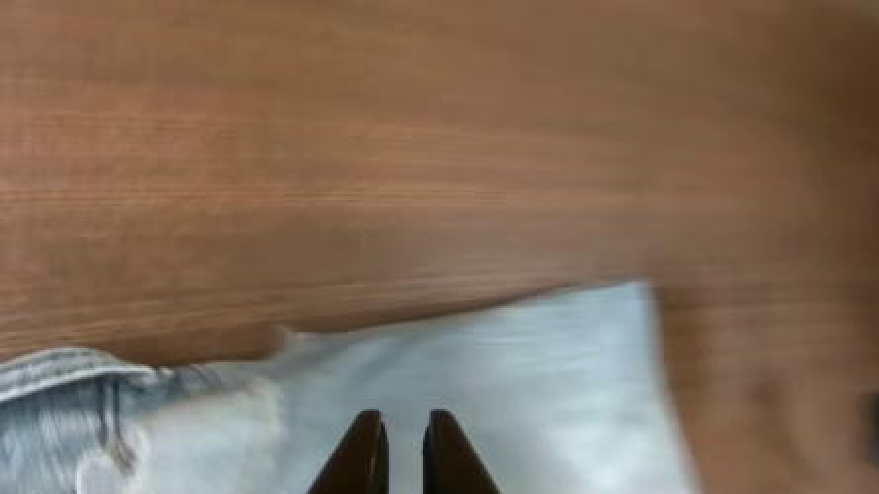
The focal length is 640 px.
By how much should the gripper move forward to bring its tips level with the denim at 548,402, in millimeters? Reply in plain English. The denim at 548,402 lies ahead of the gripper tips, along the gripper axis, by 139 mm.
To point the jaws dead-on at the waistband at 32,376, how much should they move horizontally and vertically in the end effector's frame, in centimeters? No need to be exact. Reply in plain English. To center the waistband at 32,376 on the tool axis, the gripper moves 11 cm to the left and 5 cm down.
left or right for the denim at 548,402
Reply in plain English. The denim at 548,402 is positioned to the gripper's right.
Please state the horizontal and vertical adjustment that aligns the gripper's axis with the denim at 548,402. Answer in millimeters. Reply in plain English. The alignment correction needed for the denim at 548,402 in the gripper's own frame is 58 mm to the right and 119 mm down.
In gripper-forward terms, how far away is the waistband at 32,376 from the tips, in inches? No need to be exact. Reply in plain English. Counting only the direction the gripper points, the waistband at 32,376 is ahead of the jaw tips by 3 in.
